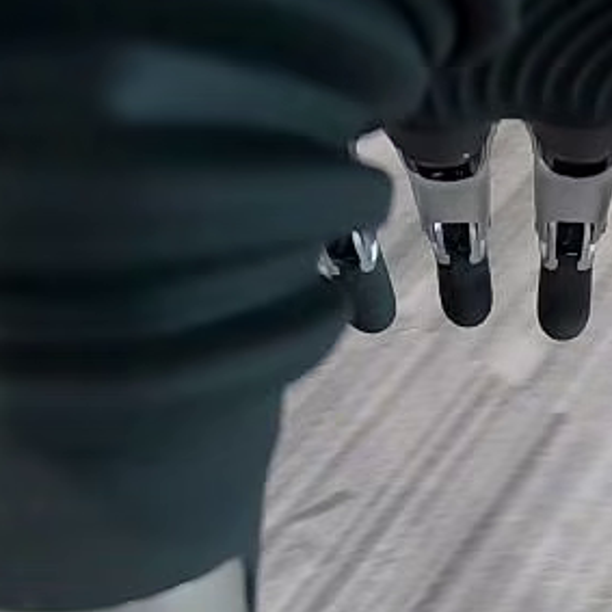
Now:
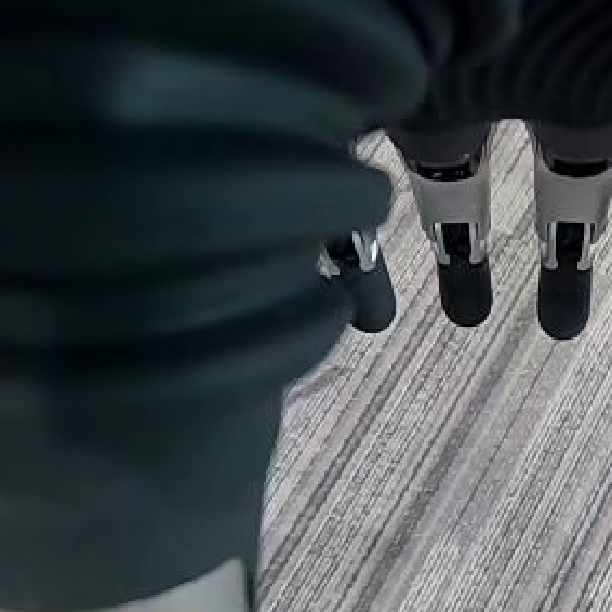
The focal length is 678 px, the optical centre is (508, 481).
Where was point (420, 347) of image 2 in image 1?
[420, 486]
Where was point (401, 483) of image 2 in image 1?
out of view
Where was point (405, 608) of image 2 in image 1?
out of view
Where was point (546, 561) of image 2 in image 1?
out of view
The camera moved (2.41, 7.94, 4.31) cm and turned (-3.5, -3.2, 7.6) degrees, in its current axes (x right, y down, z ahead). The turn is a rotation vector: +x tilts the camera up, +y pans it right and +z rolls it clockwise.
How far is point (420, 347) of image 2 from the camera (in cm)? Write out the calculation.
Same point in image 1: (420, 486)
Lens distortion: small
Without the rotation = (420, 486) rotated by (3.5, 3.2, -7.6) degrees = (457, 454)
Disparity in y = 454 - 347 = 107 px
Pixels from centre = 454 - 481 = -27 px
Depth = (focal length * move down - pixels from centre * move ahead) / disparity = (678 * 7.94 - (-27) * 4.31) / 107 = (5383.32 - (-116.37)) / 107 = 5499.69 / 107 = 51.4 cm
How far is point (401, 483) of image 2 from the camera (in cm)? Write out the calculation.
Same point in image 1: out of view, so can't triangulate
Depth ≈ 47.9 cm
